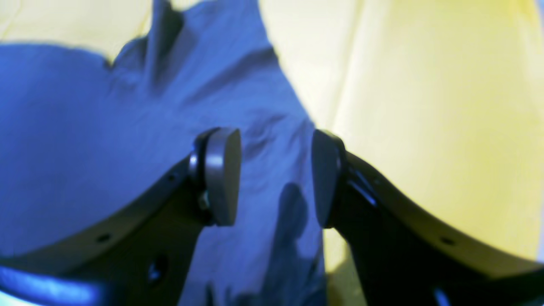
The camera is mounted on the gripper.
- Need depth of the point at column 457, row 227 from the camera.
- The depth is 8.2 in.
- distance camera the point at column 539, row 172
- Roughly 8.6 in from the viewpoint.
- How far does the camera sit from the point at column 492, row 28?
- About 10.2 in.
